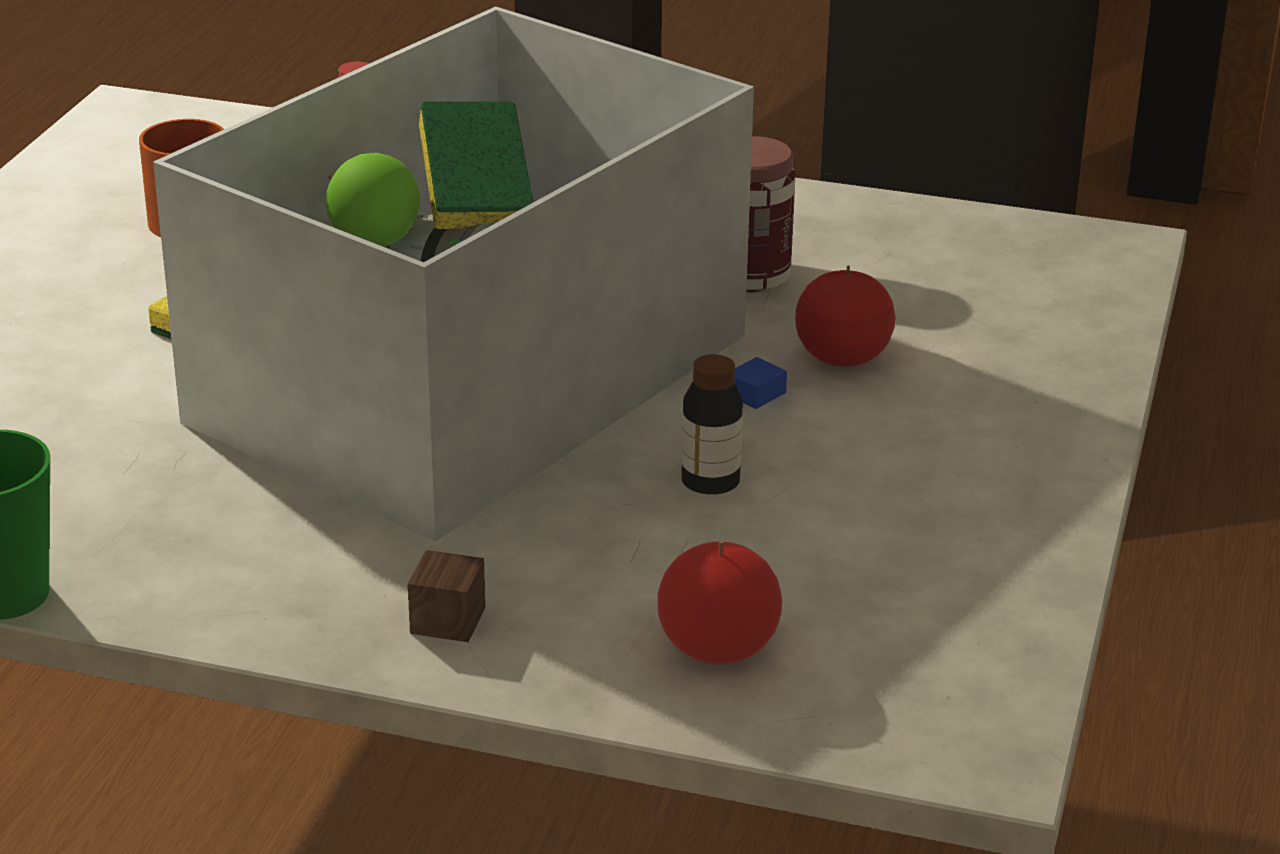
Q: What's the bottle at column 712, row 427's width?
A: Roughly 0.04 metres.
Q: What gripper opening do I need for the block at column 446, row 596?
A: Roughly 0.05 metres.
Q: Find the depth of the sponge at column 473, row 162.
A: Roughly 1.85 metres.
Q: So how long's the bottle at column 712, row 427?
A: Roughly 0.11 metres.
